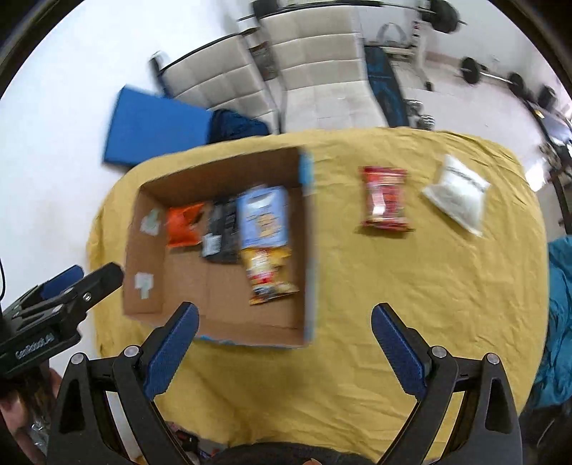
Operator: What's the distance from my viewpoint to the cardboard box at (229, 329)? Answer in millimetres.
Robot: 297
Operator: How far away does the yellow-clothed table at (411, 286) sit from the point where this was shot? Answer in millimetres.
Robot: 293
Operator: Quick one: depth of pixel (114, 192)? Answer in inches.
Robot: 19.2
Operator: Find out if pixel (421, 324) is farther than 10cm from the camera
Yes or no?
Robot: Yes
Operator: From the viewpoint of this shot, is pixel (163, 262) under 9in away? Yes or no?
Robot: No
